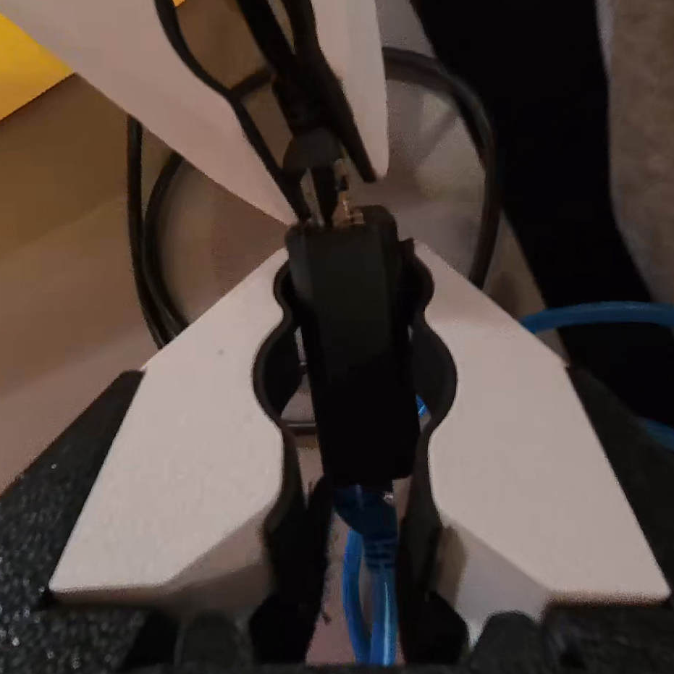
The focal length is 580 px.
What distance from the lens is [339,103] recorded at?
4.23 inches

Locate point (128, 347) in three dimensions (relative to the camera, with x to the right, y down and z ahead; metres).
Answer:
(-0.095, 0.003, 0.271)

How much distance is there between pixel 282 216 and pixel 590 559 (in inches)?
3.21

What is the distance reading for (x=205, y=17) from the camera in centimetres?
27.4

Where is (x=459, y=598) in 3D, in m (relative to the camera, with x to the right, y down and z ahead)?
(0.015, 0.032, 0.074)

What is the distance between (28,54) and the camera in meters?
0.276

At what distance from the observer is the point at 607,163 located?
246 mm

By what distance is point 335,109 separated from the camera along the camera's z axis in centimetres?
10.8

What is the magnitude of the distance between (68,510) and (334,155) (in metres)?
0.075

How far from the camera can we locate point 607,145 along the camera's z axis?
0.247 m

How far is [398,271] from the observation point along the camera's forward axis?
0.378 ft

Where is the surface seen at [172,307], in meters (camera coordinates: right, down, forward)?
(-0.072, -0.014, 0.260)

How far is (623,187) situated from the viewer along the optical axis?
0.722 ft

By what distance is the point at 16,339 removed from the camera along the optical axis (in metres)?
0.298
